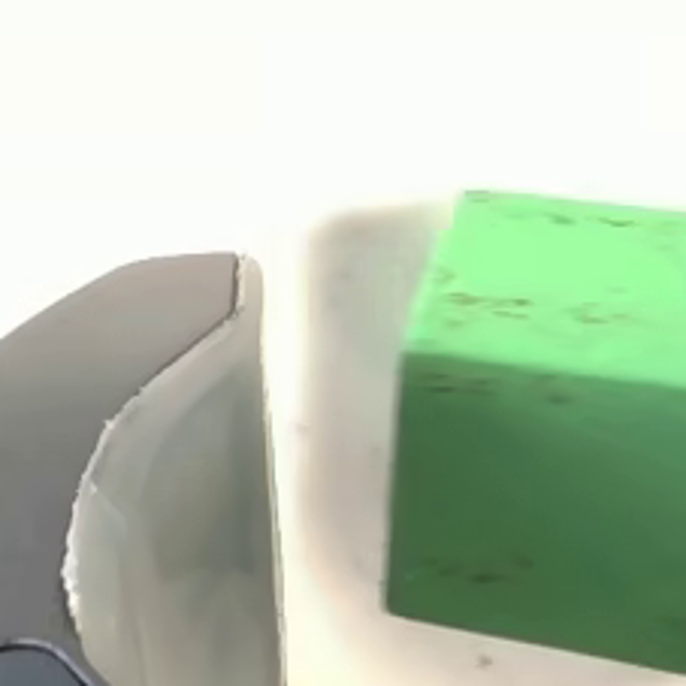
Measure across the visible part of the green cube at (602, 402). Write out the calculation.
True size ≈ 5.4 cm
Edges: (554, 644), (641, 208)
Size in the image = √((641 − 554)² + (644 − 208)²) = 445 px
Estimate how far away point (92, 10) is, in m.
0.156
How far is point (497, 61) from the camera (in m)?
0.143
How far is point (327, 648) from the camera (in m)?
0.208
